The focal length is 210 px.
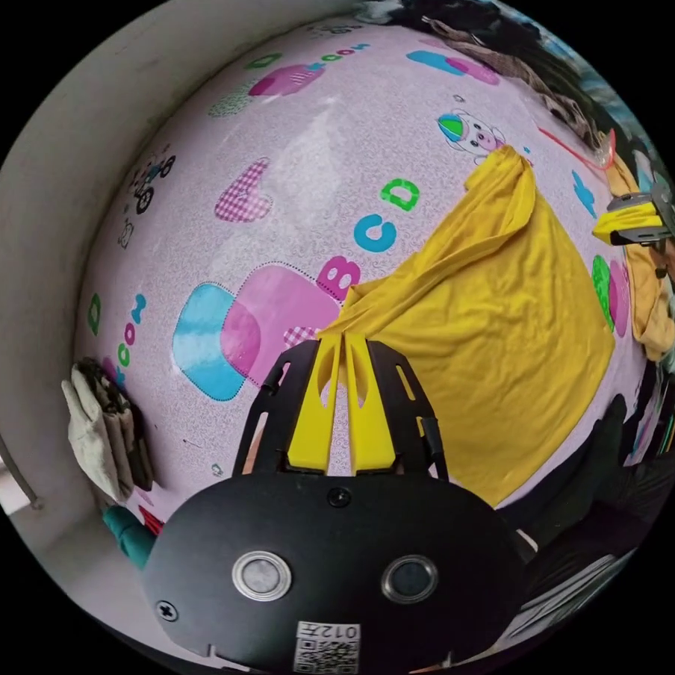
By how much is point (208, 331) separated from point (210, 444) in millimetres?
199

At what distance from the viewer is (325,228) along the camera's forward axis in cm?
25.1

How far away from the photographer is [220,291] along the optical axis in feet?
0.898

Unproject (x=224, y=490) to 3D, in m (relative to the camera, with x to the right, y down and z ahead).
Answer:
(-0.032, 0.044, 0.045)

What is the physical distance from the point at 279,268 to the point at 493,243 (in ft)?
0.908

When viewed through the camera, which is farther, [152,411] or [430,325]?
[152,411]

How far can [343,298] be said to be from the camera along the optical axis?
0.255 meters

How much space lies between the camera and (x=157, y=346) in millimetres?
298

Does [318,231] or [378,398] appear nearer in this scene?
[378,398]

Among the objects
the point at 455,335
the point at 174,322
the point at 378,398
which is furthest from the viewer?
the point at 174,322

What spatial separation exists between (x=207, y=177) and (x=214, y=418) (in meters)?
0.419

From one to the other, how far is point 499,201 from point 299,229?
282 mm

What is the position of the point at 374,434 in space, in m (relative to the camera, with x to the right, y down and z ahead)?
(0.013, 0.034, 0.069)

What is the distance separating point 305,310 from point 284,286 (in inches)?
1.67

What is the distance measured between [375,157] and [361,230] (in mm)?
126

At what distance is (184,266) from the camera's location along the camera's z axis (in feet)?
0.913

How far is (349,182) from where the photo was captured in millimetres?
242

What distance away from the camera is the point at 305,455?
6.2 centimetres

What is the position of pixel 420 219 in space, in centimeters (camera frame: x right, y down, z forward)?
(10.9, -15.3, 23.7)

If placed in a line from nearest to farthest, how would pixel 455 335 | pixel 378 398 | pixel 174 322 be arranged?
pixel 378 398 < pixel 455 335 < pixel 174 322

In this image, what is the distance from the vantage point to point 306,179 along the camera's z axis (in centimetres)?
24.7

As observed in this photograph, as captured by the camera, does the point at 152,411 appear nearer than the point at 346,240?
No

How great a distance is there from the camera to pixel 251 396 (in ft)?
0.921
